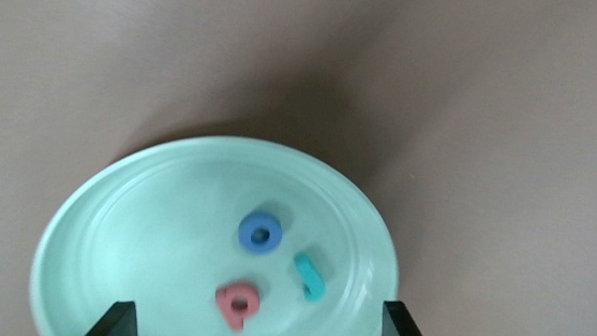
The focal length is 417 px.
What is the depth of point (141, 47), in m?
0.198
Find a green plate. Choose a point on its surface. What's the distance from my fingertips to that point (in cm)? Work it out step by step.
Where the fingertips would meet: at (261, 310), depth ≈ 16.4 cm
Green plate: at (102, 234), depth ≈ 22.5 cm
Ahead = object depth - fingertip depth = 22.5 - 16.4 = 6.1 cm
Right of the fingertips ≈ -9.0 cm
Down from the fingertips ≈ -1.8 cm
Straight-line distance = √(ahead² + right² + down²) = √(6.1² + (-9.0)² + (-1.8)²) = 11.0 cm
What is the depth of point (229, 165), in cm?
21.7
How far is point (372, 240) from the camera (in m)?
0.229
